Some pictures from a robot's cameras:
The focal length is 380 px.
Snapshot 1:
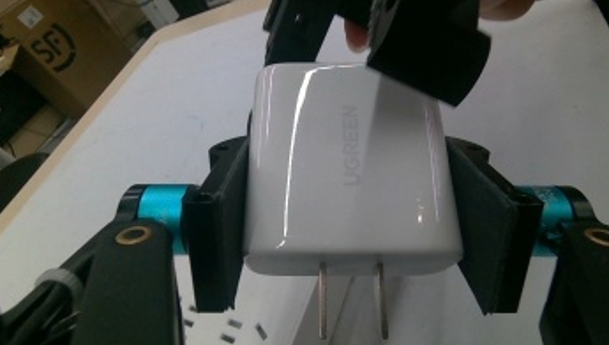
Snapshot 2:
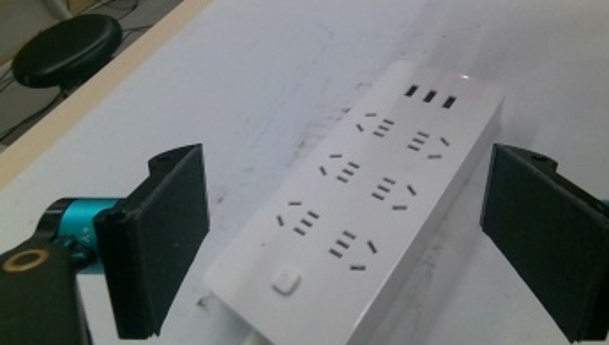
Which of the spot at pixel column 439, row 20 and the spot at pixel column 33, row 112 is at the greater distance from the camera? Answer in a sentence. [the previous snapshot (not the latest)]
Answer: Of the spot at pixel column 439, row 20 and the spot at pixel column 33, row 112, the one sitting further away is the spot at pixel column 33, row 112.
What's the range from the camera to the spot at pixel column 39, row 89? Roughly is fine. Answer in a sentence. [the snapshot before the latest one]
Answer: The depth of the spot at pixel column 39, row 89 is 2.45 m.
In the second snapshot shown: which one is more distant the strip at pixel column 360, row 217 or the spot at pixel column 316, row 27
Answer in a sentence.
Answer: Of the strip at pixel column 360, row 217 and the spot at pixel column 316, row 27, the camera is farther from the spot at pixel column 316, row 27.
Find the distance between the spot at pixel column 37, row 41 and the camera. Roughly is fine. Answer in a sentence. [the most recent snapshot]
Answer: The image puts the spot at pixel column 37, row 41 at a depth of 1.16 m.
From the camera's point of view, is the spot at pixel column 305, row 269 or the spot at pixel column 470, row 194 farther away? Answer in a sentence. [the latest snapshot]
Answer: Of the pair the spot at pixel column 470, row 194 and the spot at pixel column 305, row 269, the one farther out is the spot at pixel column 470, row 194.
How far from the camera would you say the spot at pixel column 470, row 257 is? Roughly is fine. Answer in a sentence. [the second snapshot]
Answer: The z-distance from the camera to the spot at pixel column 470, row 257 is 0.22 m.
